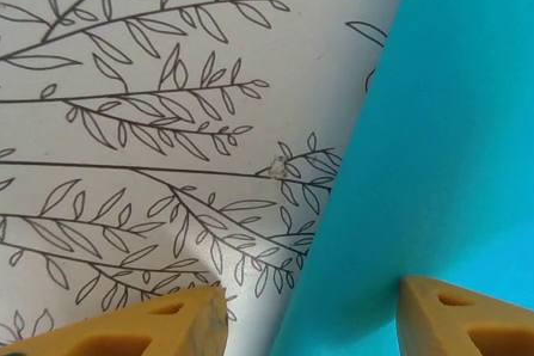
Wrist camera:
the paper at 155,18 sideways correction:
Left by 2.3 cm
